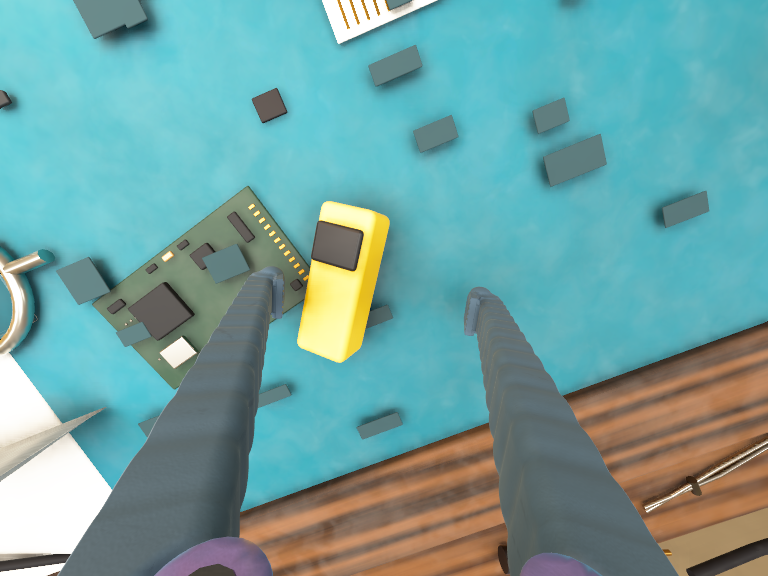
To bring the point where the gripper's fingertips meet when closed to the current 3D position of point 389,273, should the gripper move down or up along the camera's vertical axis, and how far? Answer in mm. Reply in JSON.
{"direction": "up", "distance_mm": 28}

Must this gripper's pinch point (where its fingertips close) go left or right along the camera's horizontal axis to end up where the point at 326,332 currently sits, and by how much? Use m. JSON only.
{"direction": "left", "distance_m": 0.051}

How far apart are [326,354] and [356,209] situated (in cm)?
15.0

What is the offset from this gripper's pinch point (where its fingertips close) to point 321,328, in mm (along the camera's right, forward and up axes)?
(-57, -13, -31)

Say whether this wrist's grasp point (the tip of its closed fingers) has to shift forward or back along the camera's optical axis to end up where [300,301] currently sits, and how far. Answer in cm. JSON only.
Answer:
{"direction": "forward", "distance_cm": 3.7}

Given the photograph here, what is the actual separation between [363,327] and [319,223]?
0.125m

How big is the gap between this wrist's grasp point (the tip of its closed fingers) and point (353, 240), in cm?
7.4

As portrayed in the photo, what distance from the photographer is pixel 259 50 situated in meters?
0.287

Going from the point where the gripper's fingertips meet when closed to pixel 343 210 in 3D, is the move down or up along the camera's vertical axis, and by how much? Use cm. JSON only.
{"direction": "up", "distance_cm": 8.5}

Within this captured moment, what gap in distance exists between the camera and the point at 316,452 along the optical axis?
0.389 m

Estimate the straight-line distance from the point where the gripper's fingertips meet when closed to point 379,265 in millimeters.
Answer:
36

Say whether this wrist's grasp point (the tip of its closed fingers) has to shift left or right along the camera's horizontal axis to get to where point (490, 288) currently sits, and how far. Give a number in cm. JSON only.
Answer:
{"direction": "right", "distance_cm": 14.0}

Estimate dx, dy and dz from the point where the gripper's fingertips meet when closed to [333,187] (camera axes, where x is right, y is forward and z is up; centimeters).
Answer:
(-4.9, 1.4, 12.5)

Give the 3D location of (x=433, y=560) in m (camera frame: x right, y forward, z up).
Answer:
(0.079, 0.444, -0.433)

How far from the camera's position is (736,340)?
1.181ft

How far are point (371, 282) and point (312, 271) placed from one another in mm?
62

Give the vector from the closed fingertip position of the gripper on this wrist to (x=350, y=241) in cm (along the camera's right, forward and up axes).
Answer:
(-2.3, -4.4, 5.4)

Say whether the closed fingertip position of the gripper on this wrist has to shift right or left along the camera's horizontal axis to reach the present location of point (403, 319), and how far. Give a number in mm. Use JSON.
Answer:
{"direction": "right", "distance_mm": 33}

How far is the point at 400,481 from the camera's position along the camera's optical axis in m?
0.384

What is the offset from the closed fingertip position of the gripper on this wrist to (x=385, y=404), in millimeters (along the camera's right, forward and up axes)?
(10, 74, -146)
